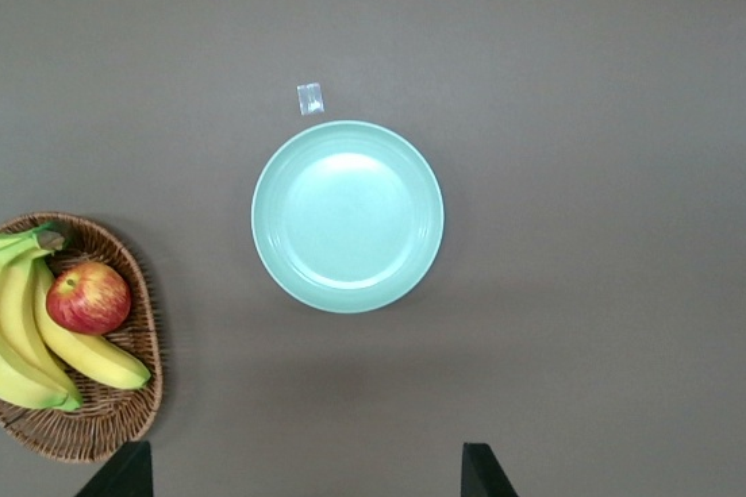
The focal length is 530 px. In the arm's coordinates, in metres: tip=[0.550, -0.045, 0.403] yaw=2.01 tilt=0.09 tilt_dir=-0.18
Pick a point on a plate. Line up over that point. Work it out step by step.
Plate: pixel (347, 199)
Going straight down, the gripper lands at: (351, 254)
Offset right in the image ≈ -0.003 m
Offset up in the image ≈ 0.059 m
Image right, in the arm's axes = (cos(yaw), sin(yaw)) = (cos(2.01), sin(2.01)) = (-0.425, 0.905)
Image up, in the arm's axes = (-sin(yaw), cos(yaw)) = (-0.905, -0.425)
Move = offset right · image right + offset up · image up = -0.003 · (-0.425, 0.905) + 0.059 · (-0.905, -0.425) = (-0.052, -0.028) m
Target = tip + move = (0.550, -0.045) + (-0.052, -0.028) = (0.498, -0.073) m
Distance to move = √((-0.052)² + (-0.028)²) = 0.059 m
Already lined up (within 0.02 m)? 0.059 ≥ 0.02, so no
